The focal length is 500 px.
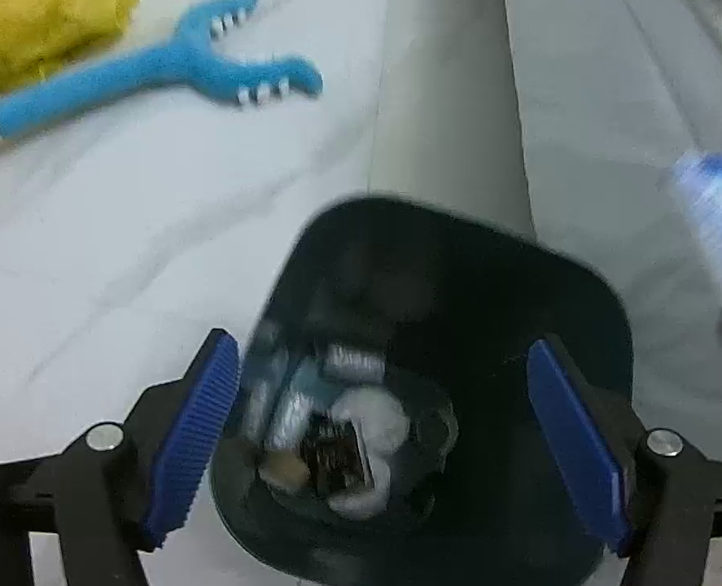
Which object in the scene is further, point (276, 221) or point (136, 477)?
point (276, 221)

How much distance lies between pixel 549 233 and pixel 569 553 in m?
0.26

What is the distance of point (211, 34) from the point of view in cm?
67.3

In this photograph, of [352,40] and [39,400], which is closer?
[39,400]

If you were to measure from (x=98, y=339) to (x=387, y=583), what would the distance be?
41.0 cm

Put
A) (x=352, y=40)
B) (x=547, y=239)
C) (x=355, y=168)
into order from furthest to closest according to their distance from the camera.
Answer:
1. (x=352, y=40)
2. (x=355, y=168)
3. (x=547, y=239)

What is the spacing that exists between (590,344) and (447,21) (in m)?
0.71

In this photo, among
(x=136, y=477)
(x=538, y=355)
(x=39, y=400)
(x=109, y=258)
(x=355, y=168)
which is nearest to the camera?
(x=136, y=477)

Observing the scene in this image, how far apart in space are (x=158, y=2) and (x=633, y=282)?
0.82 metres

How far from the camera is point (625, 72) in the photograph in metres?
0.31

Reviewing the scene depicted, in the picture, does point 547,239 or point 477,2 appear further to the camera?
point 477,2

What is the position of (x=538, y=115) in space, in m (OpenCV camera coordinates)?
(0.173, -0.169, 0.442)

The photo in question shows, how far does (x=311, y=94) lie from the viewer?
677 millimetres

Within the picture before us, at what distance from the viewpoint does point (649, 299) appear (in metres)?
0.27

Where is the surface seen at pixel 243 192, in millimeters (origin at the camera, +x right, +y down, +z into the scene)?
(-146, -121, 599)

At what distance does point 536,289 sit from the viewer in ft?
1.11

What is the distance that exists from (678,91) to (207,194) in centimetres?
51.6

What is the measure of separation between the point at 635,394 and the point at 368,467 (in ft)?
0.84

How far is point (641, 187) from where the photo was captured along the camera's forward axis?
0.933 ft

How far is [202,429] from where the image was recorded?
0.319ft

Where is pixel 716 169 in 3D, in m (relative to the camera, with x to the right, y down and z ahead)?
(0.115, -0.035, 0.129)

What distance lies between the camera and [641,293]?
27.8cm

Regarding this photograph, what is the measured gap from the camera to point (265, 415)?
491mm
